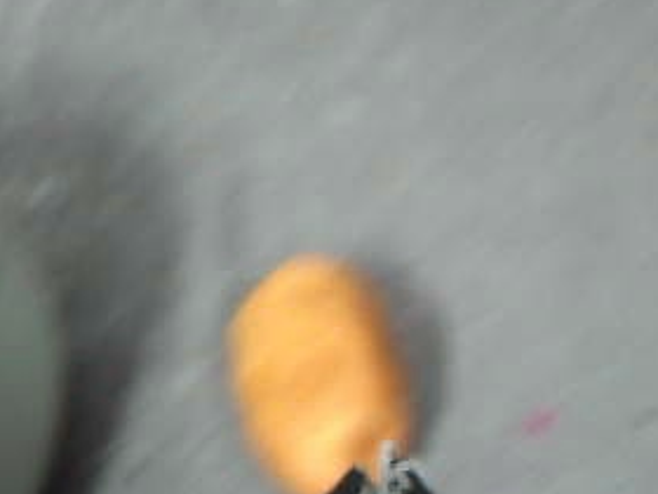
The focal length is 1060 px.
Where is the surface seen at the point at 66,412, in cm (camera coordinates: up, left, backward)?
(-7.0, 10.9, -44.9)

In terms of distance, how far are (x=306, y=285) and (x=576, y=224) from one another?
0.112 metres

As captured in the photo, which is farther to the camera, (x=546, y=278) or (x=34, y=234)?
(x=34, y=234)

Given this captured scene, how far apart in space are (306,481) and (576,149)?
17.6 cm

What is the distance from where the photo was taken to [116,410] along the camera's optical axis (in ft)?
1.447

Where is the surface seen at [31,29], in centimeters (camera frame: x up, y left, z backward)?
(11.8, 16.1, -59.5)

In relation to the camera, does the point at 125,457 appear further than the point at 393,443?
Yes

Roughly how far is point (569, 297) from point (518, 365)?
33 mm

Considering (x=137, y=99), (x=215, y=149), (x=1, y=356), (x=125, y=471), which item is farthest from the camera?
(x=137, y=99)

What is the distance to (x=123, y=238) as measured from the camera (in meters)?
0.490

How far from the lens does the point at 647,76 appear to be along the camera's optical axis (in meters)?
0.432

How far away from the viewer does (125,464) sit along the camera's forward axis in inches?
16.76

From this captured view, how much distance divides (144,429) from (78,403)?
3.7cm

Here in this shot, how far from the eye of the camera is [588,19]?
0.458 m

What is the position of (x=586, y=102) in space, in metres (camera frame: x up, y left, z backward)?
(0.060, -0.107, -0.437)

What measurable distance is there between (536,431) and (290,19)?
0.253 metres

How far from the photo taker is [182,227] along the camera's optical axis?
0.481 m

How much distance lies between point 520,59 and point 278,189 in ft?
0.394

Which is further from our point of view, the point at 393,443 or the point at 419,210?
the point at 419,210

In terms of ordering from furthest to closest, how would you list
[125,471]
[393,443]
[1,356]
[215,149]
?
[215,149] → [125,471] → [1,356] → [393,443]

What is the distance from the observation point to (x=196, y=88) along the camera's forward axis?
20.65 inches

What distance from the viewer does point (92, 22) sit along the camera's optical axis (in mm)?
579

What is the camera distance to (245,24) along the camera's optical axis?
0.536 metres
